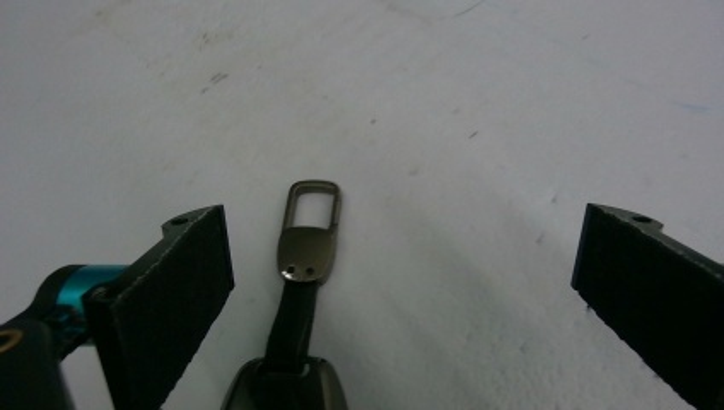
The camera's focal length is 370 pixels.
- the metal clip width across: 2.1 centimetres
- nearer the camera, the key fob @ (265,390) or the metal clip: the key fob
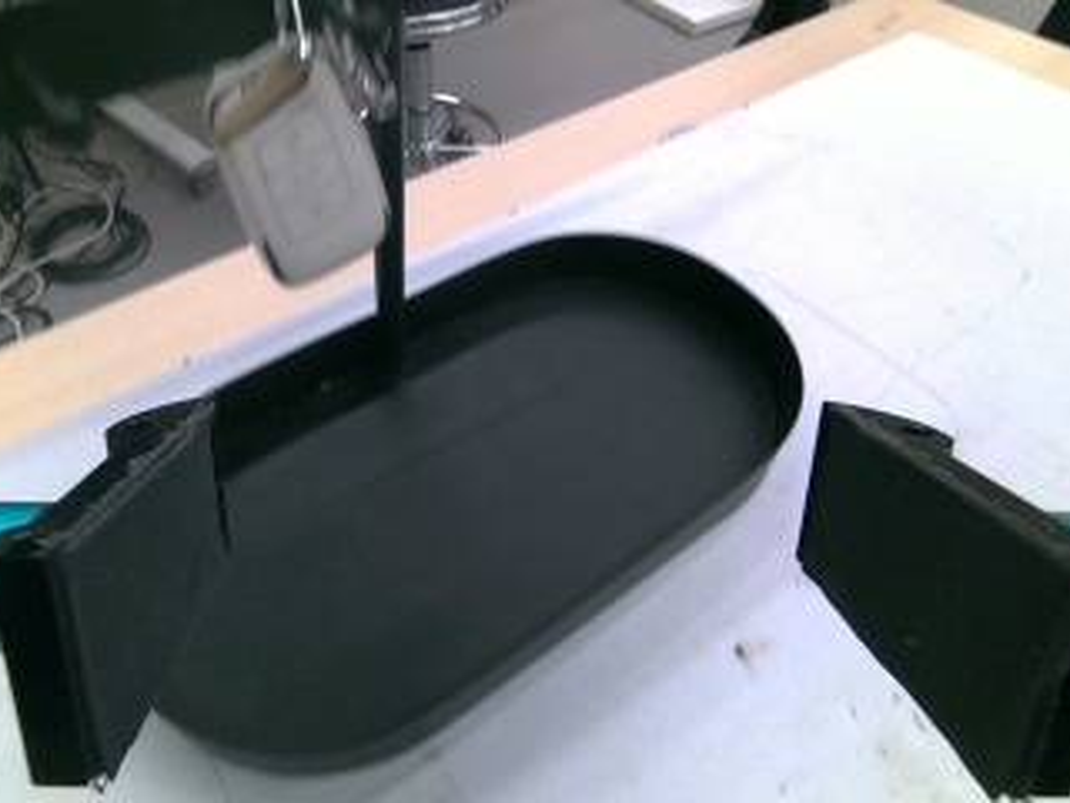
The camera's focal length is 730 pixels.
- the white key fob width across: 3.8 centimetres
